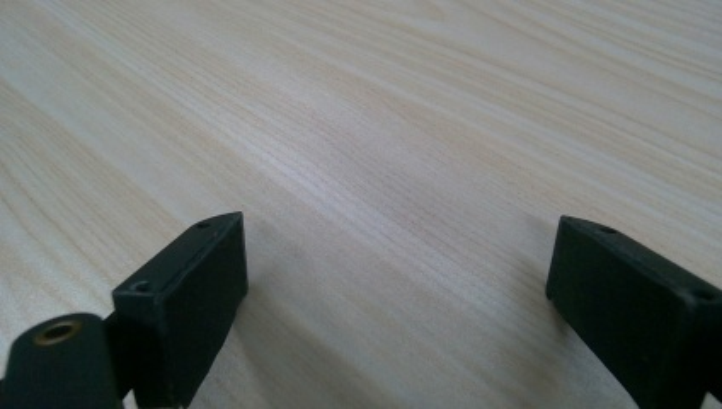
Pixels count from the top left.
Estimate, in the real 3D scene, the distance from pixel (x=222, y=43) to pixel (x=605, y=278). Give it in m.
0.154 meters.
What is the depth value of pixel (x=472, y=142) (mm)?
126 millimeters.
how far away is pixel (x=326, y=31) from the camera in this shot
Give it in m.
0.154 meters.
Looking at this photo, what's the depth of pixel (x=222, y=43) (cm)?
15.1 centimeters.
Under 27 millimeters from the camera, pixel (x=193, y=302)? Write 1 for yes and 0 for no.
0
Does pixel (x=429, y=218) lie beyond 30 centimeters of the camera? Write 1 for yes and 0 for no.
0
